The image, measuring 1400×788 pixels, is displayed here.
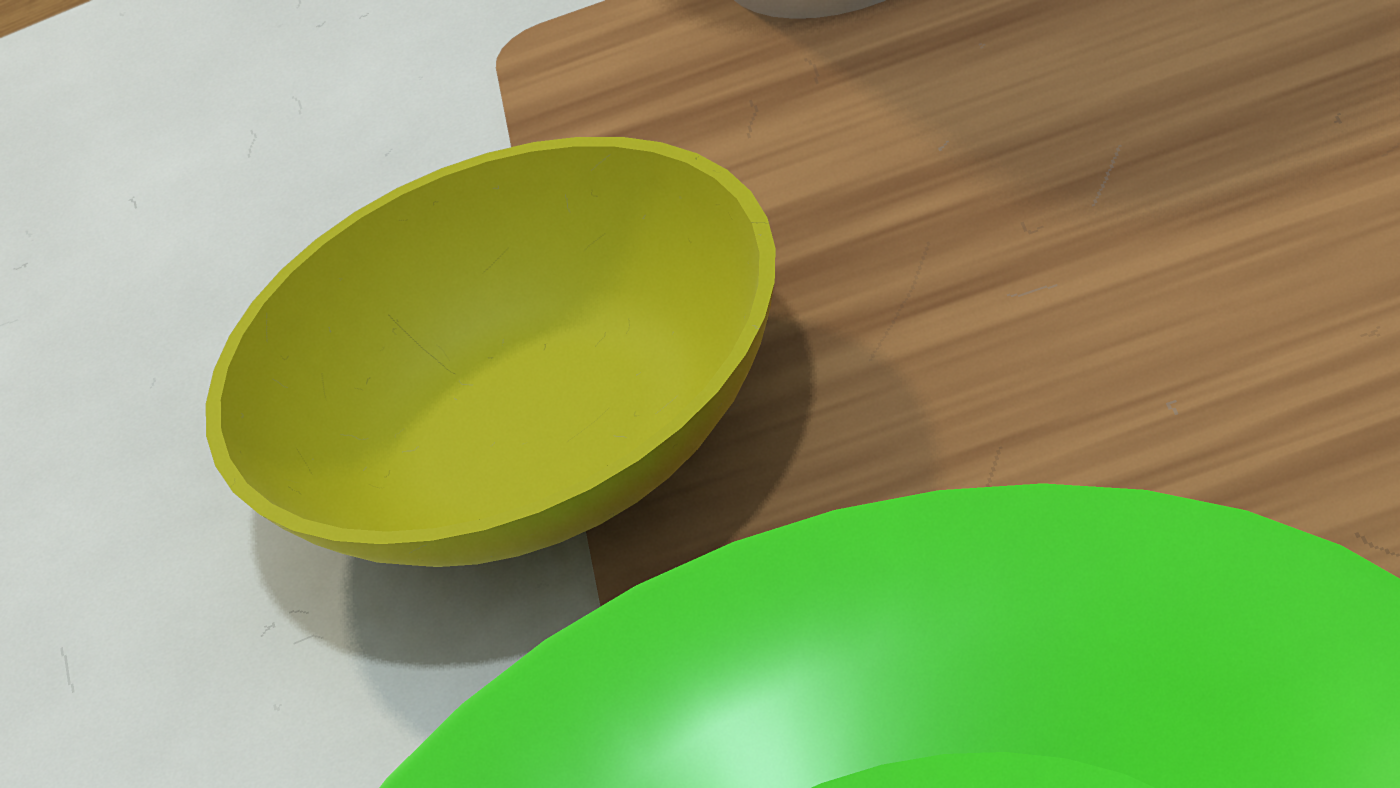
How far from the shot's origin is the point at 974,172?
59.8 centimetres

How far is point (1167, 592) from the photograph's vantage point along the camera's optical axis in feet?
1.569

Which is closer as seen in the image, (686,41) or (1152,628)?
(1152,628)

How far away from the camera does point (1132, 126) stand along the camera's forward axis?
1.948 ft

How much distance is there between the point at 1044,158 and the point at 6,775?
0.227 m

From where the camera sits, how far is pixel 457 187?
59.9cm

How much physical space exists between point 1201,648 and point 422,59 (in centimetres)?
28.5

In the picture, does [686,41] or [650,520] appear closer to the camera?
[650,520]

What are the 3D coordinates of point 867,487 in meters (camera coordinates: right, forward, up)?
(0.030, 0.539, -0.016)

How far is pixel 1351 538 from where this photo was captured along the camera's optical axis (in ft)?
1.627

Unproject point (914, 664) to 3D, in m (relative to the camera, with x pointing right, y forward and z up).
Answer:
(0.034, 0.490, -0.043)

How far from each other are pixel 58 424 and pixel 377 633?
0.371 ft

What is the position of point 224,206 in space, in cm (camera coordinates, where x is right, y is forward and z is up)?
(-10.4, 67.1, 4.1)

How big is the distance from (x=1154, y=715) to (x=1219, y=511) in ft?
0.114

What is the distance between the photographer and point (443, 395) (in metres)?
0.589

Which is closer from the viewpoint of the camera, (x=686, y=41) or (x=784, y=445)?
(x=784, y=445)

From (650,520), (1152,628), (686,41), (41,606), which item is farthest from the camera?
(686,41)

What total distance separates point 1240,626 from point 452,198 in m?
0.199

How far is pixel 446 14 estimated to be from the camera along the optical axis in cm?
70.3

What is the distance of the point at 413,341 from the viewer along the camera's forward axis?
0.596 m

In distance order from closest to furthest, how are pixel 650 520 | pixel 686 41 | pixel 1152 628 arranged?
pixel 1152 628 < pixel 650 520 < pixel 686 41

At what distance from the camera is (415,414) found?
1.925 ft
